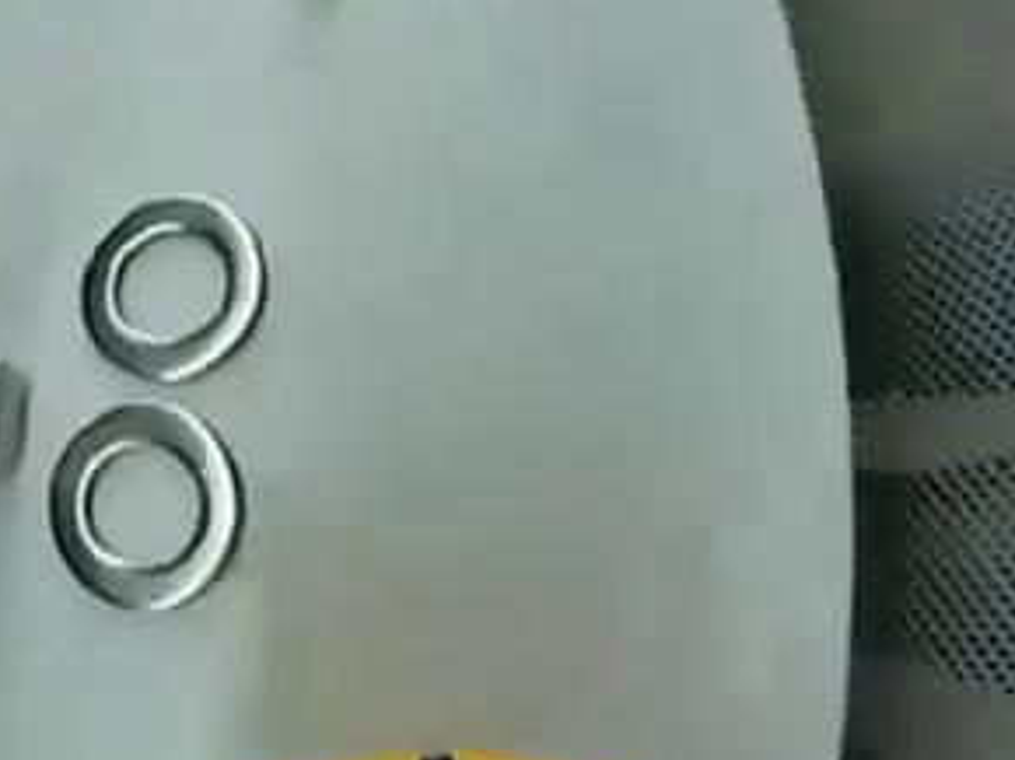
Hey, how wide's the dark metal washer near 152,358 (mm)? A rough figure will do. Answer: 36 millimetres
